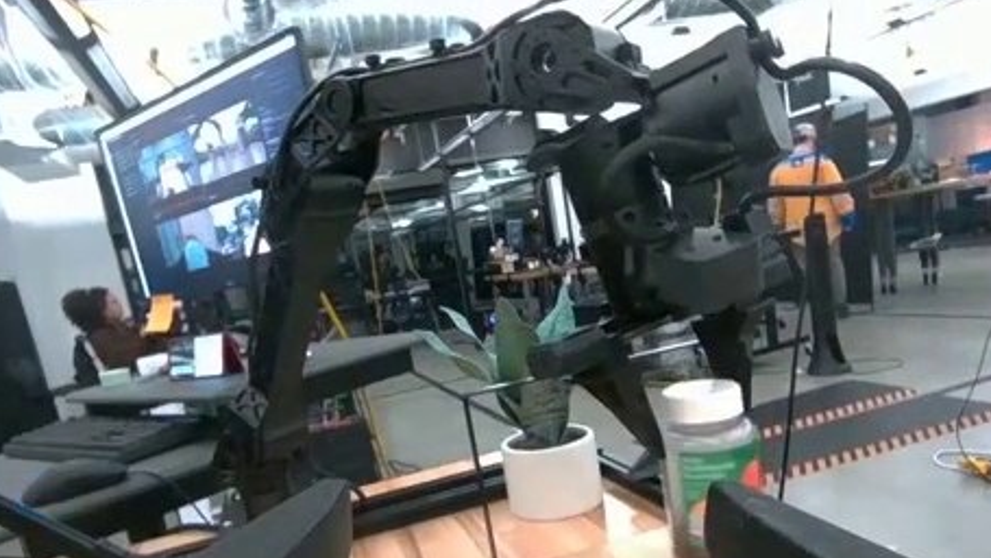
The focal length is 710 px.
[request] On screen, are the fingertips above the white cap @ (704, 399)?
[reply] No.
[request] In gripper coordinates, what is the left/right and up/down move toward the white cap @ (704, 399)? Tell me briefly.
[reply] Shift 13.6 centimeters to the right and 10.9 centimeters down.
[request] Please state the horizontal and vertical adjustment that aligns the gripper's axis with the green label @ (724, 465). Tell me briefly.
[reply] It's 14.7 centimeters to the right and 14.6 centimeters down.
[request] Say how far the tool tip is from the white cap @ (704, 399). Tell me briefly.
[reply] Looks like 36.4 centimeters.
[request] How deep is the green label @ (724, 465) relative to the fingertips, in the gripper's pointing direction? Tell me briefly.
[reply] 30.1 centimeters in the pointing direction.
